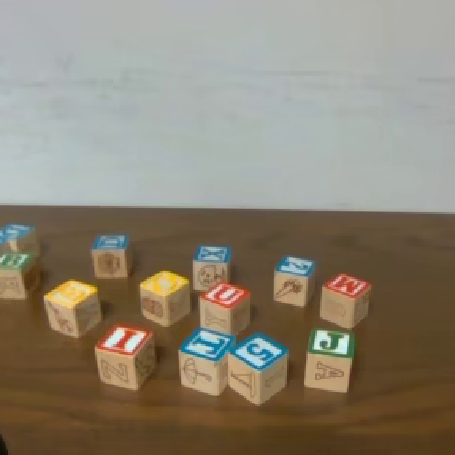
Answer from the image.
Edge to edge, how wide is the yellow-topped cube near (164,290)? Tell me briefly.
To grasp the yellow-topped cube near (164,290), the gripper must open about 1.5 inches.

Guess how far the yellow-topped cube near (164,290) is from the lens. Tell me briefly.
The distance between the lens and the yellow-topped cube near (164,290) is 15.7 inches.

